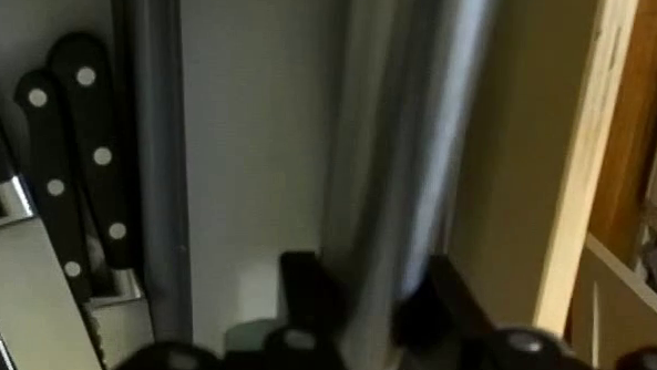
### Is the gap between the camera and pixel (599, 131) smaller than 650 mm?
yes

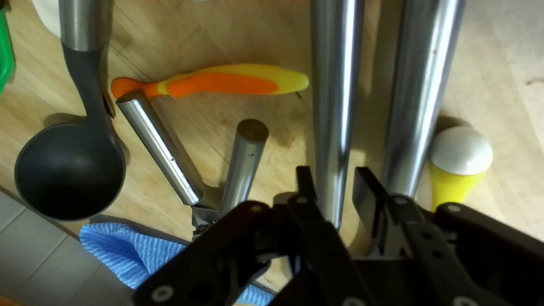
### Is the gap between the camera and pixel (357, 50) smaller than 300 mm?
yes

